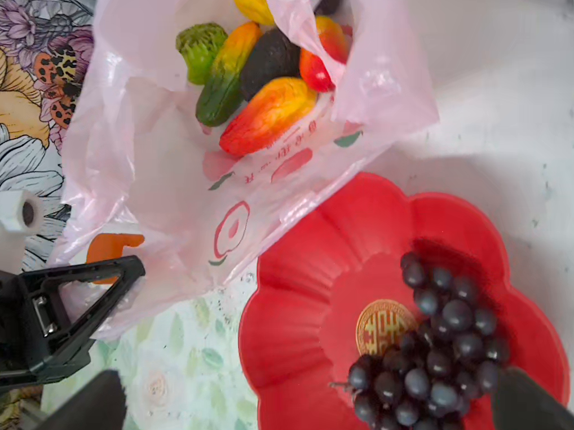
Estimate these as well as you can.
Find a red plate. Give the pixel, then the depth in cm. (304, 284), 36.2 cm
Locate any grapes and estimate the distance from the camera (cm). (435, 359), 25.8 cm
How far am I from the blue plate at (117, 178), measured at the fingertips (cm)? There isn't a blue plate in this view.
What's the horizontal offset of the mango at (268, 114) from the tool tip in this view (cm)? Around 3.8 cm to the left.
